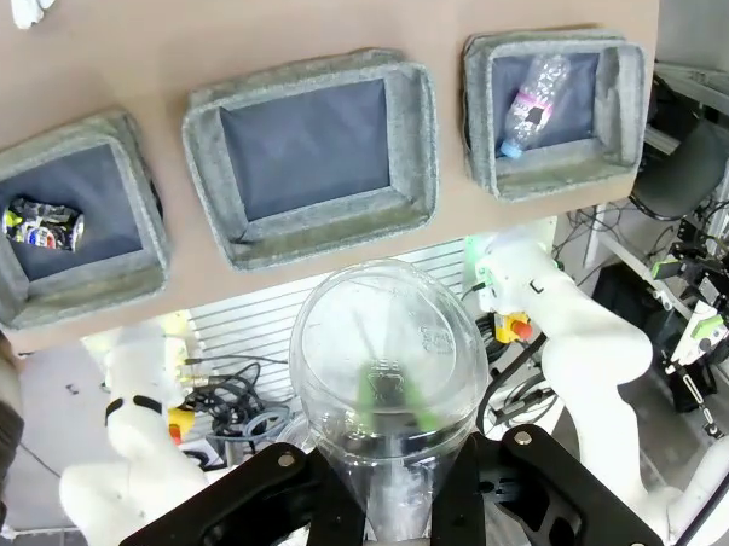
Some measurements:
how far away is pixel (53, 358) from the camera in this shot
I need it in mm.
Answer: 1667 millimetres
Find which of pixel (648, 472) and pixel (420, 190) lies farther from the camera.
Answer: Pixel (648, 472)
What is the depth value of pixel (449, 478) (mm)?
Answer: 93 millimetres
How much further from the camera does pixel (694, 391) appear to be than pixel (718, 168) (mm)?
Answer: 403 millimetres
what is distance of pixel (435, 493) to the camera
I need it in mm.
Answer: 88 millimetres
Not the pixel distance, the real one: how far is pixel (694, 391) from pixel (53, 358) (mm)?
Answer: 2908 millimetres
